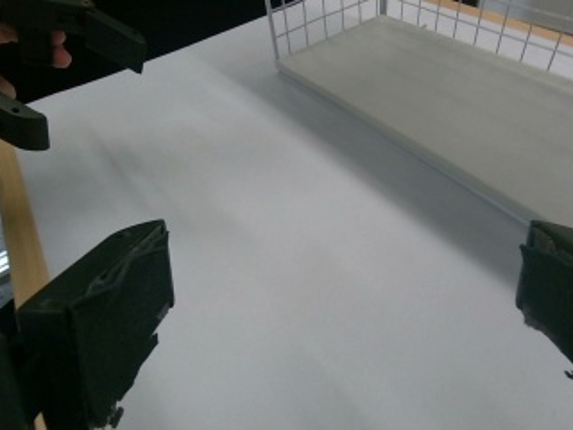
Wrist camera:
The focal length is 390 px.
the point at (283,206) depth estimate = 0.29m.
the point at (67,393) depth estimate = 0.06m.
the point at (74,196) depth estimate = 0.34m.
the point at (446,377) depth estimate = 0.19m.
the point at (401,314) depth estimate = 0.22m.
